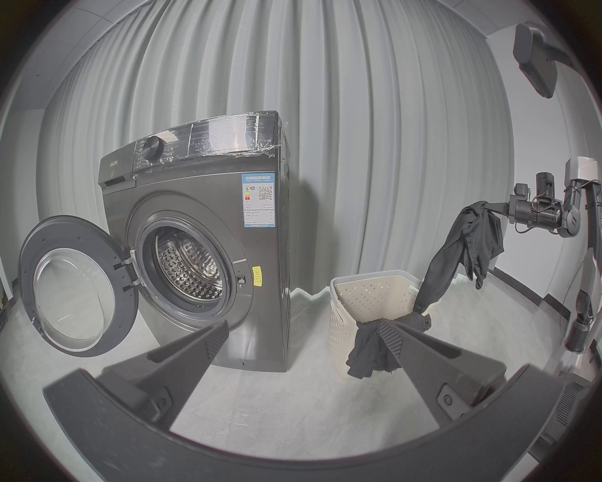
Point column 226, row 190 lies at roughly 313 millimeters from the camera.
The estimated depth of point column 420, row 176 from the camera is 810 millimeters.
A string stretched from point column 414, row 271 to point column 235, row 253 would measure 1245 millimeters.
